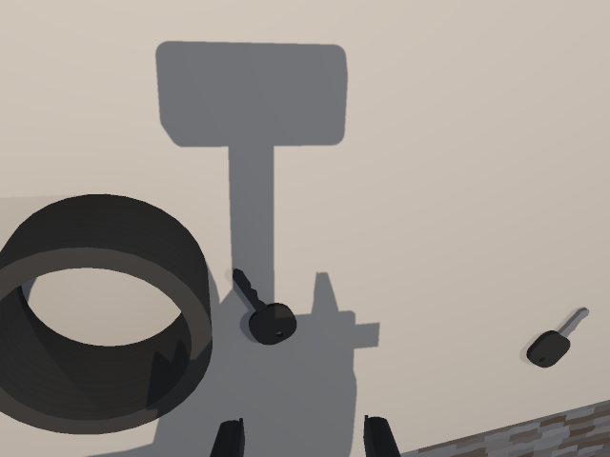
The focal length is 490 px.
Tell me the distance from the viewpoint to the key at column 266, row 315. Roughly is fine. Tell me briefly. It's about 10 in away.
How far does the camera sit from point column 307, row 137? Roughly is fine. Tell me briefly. 9 in from the camera.
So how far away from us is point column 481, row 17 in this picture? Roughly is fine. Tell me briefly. It's about 8 in away.
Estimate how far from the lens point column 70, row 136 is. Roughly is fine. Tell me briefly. Around 8 in.
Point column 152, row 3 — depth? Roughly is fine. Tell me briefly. The camera is 7 in from point column 152, row 3.
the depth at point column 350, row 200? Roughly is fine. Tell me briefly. Approximately 9 in.
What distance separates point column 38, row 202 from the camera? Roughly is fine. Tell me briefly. The depth is 8 in.
